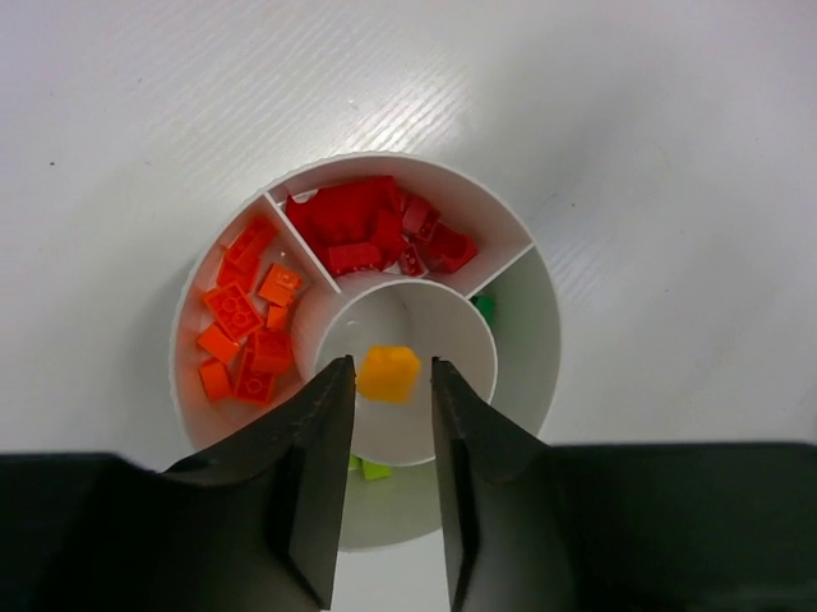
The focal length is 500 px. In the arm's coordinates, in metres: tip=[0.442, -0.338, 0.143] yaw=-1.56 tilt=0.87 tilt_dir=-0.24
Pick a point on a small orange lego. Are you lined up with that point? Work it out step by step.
Small orange lego: pixel (389, 370)
Where the gripper would land if lowered vertically: (388, 367)
Gap right in the image ≈ 0.000 m
Gap up in the image ≈ -0.001 m
Image right, in the arm's axes = (cos(yaw), sin(yaw)) = (cos(-1.56), sin(-1.56)) = (0.011, -1.000)
Image up, in the arm's axes = (-sin(yaw), cos(yaw)) = (1.000, 0.011)
Move = gap right * image right + gap up * image up = 0.000 * (0.011, -1.000) + (-0.001) * (1.000, 0.011) = (-0.001, 0.000) m
New position = tip + move = (0.442, -0.338) + (-0.001, 0.000) = (0.441, -0.338) m
Distance to move = sqrt((-0.001)^2 + 0.000^2) = 0.001 m
Lined up (within 0.02 m)? 0.001 < 0.02, so yes
